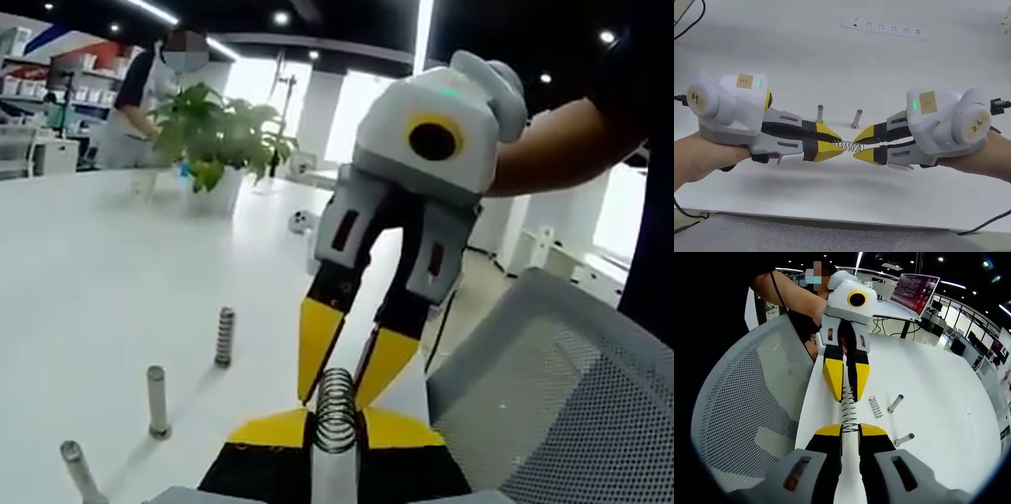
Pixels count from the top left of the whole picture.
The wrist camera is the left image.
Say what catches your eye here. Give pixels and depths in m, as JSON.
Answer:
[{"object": "spring", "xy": [335, 401], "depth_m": 0.127}]

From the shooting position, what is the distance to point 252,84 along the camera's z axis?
16.727 ft

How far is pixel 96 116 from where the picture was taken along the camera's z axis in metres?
3.761

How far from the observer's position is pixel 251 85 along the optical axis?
16.745ft

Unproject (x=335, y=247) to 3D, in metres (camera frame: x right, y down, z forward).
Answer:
(-0.001, -0.002, 0.173)

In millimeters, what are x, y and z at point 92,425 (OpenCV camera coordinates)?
(-174, 122, 172)

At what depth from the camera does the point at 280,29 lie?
437.7cm

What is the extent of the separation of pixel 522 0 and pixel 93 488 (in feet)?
13.168

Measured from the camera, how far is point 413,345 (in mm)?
154

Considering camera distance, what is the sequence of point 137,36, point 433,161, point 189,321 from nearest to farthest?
point 433,161, point 189,321, point 137,36

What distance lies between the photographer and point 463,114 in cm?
14.0

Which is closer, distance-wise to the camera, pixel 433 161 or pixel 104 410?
pixel 433 161

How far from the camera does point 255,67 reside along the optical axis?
16.642 ft

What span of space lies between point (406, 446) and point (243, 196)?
3.854 feet

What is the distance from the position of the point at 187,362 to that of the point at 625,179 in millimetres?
5718

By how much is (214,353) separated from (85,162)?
4.428 metres

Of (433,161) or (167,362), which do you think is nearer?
(433,161)

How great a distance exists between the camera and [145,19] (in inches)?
144.06
